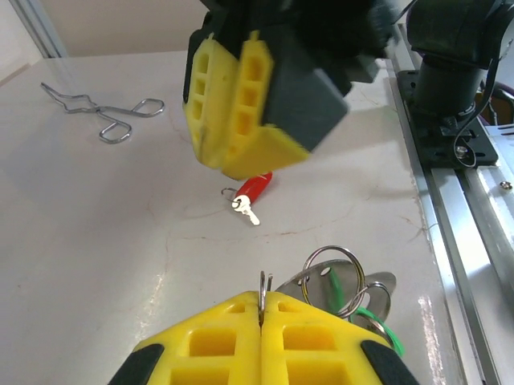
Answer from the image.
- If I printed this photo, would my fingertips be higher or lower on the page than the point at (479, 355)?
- Higher.
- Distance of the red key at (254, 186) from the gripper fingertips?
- Approx. 22.5 cm.
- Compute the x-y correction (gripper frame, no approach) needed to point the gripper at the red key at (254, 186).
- Left 0.6 cm, then down 5.9 cm.
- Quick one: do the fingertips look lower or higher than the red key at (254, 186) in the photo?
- Lower.
